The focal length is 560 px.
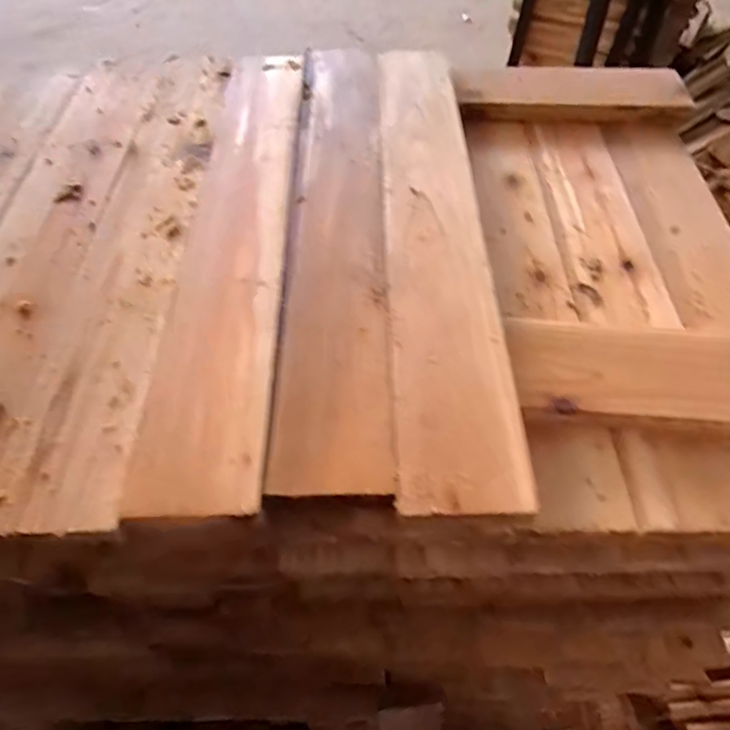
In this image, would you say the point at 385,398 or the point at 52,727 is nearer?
the point at 385,398

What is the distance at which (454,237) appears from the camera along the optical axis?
404 mm

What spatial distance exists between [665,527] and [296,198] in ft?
1.09

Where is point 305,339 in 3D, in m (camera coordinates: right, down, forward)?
(-0.037, -0.016, 0.346)

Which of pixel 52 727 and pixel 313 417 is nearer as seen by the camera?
pixel 313 417

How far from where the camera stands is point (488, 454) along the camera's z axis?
30.3 cm

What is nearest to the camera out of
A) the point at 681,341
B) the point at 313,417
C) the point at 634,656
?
the point at 313,417

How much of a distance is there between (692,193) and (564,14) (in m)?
1.93

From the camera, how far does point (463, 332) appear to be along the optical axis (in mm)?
355

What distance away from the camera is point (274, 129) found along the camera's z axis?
0.50m

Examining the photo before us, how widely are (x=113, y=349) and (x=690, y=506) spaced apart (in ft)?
1.17

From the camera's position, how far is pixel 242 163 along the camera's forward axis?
46.2 centimetres

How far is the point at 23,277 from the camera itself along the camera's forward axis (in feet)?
1.29

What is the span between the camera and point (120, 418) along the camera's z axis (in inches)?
12.63

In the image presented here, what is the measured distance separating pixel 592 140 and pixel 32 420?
20.64 inches

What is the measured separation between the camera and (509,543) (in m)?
0.33

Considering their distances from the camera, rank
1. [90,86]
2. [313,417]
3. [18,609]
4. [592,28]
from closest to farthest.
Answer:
[313,417]
[18,609]
[90,86]
[592,28]

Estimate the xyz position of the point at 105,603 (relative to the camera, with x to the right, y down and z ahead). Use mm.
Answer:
(-187, 172, 404)

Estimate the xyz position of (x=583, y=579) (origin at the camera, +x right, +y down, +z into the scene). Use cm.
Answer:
(14.3, 14.0, 36.8)

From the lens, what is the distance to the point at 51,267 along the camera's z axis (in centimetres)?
39.5

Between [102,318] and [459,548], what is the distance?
0.881 feet

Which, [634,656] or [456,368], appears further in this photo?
[634,656]

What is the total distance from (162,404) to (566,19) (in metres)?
2.29
